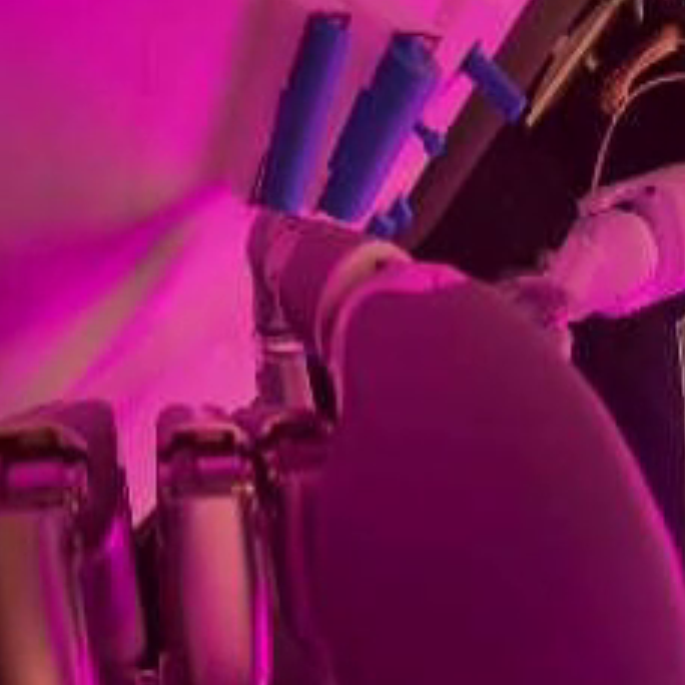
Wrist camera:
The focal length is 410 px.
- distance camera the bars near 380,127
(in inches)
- Approx. 5.2 in
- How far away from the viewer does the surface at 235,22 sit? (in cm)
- Approx. 8.8 cm
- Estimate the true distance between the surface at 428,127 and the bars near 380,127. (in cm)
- Approx. 10.7 cm
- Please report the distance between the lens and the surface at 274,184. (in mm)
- Approx. 121 mm
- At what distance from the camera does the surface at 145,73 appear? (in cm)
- Approx. 7.7 cm
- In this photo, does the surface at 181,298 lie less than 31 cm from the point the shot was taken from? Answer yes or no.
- Yes
